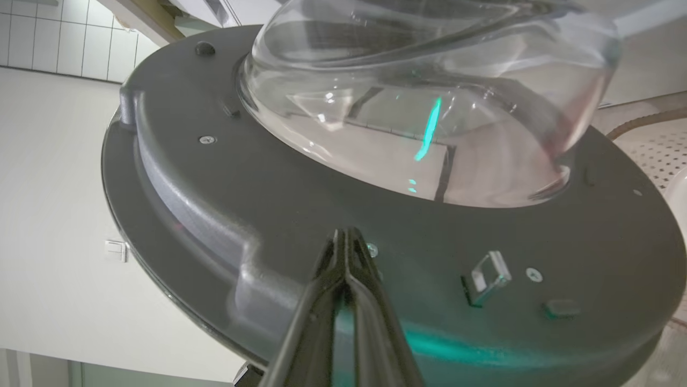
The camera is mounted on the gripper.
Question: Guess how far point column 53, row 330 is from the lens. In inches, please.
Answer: 50.8 inches

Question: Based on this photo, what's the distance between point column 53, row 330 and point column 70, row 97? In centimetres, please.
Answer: 124.2 centimetres

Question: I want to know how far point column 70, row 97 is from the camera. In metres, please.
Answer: 1.304 metres

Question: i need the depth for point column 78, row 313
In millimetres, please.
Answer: 1294 millimetres

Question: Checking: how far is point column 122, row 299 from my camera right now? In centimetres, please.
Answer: 134.1 centimetres

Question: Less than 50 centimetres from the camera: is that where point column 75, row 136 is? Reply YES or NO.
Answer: NO

